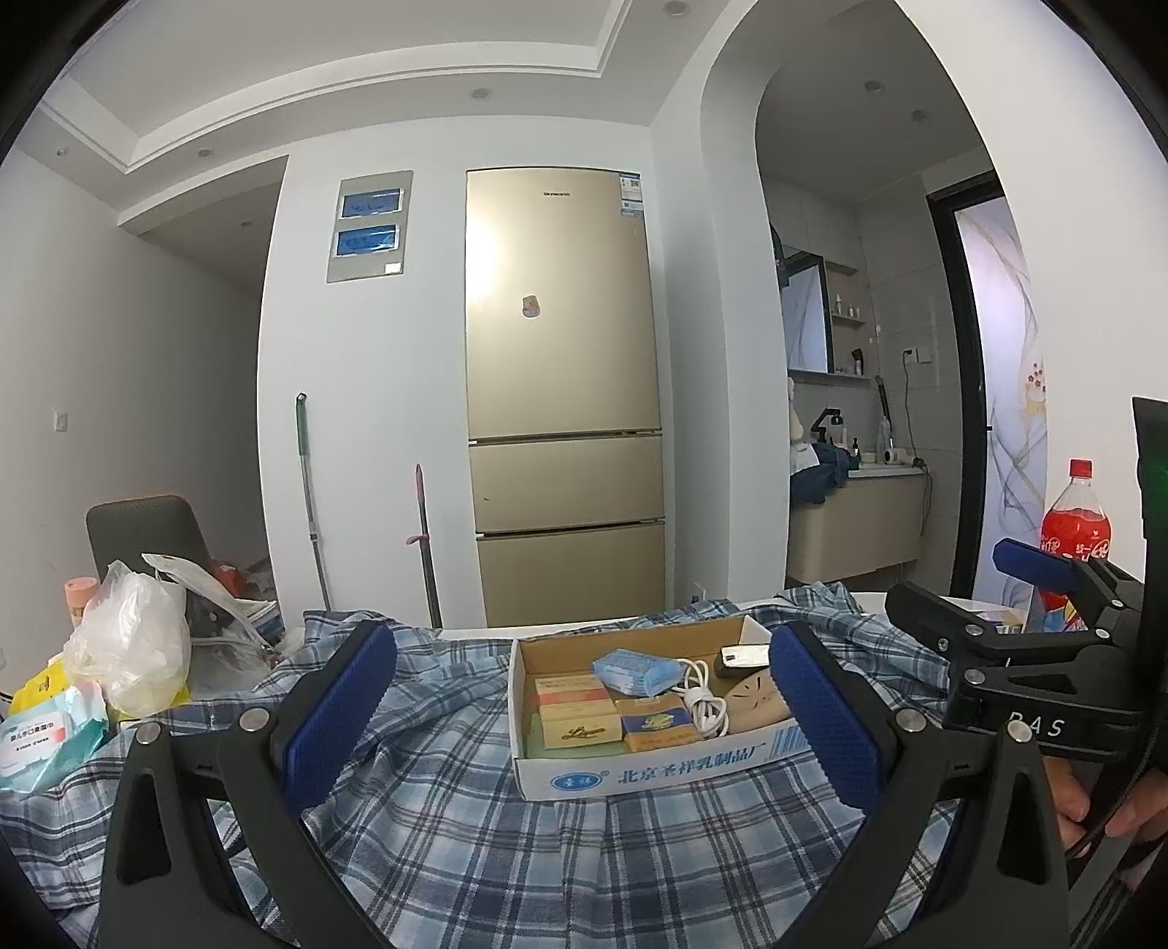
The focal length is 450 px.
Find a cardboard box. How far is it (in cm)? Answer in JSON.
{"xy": [545, 779], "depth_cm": 23.4}
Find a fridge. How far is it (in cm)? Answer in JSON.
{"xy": [561, 344], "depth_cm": 114.5}
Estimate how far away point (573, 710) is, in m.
0.298
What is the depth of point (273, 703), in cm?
26.1
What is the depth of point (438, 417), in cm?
158.7
